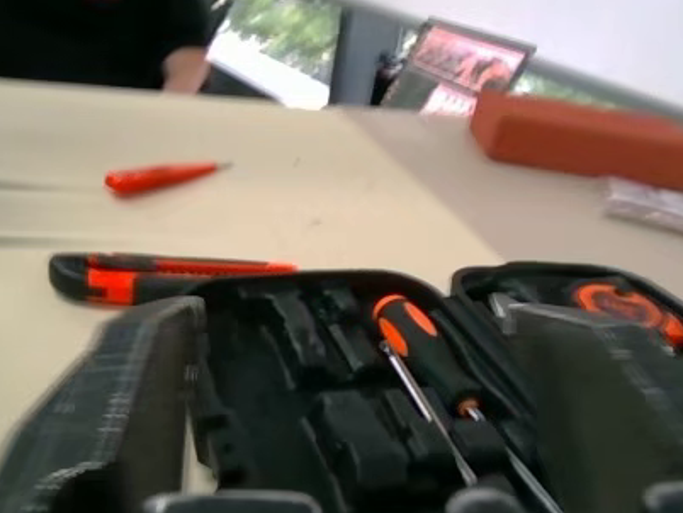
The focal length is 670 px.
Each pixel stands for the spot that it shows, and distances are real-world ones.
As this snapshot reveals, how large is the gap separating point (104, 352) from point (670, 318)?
0.366 meters

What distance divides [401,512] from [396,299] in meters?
0.130

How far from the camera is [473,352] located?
31.9cm

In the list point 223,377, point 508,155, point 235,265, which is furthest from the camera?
point 508,155

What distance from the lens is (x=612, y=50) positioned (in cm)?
95.9

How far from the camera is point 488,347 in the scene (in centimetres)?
31.5

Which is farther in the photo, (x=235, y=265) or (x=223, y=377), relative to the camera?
(x=235, y=265)

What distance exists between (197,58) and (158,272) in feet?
3.034

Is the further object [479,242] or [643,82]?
[643,82]

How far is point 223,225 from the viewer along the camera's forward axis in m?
0.461

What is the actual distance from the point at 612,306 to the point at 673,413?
0.325m

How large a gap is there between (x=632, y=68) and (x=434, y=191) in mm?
495

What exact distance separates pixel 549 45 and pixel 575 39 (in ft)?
0.148

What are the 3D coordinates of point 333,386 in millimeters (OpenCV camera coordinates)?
(-4, 59, 301)

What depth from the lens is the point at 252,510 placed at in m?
0.060

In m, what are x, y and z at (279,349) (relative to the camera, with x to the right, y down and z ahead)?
(-0.030, 0.044, 0.318)

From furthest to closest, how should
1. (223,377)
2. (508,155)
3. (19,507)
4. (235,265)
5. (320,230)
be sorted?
1. (508,155)
2. (320,230)
3. (235,265)
4. (223,377)
5. (19,507)

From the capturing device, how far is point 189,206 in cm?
48.1

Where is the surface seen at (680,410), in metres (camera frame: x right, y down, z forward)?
(0.036, 0.016, 0.072)

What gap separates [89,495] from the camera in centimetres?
7.3

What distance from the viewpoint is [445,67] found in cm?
111.8

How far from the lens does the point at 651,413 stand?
2.83 inches

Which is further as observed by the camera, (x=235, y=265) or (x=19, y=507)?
(x=235, y=265)
